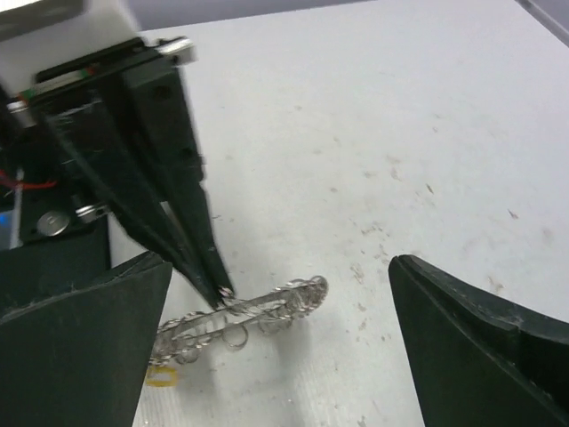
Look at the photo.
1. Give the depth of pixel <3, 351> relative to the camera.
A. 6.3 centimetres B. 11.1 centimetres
A
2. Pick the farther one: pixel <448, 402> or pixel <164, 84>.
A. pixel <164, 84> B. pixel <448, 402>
A
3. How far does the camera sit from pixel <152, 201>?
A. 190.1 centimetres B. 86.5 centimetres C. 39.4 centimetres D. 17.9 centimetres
D
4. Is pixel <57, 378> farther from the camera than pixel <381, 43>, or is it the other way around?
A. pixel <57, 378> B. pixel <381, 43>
B
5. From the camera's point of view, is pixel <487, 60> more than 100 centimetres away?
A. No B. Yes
A
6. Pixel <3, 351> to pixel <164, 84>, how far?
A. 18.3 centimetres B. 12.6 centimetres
B
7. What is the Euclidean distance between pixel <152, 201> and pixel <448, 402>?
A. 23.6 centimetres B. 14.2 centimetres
B
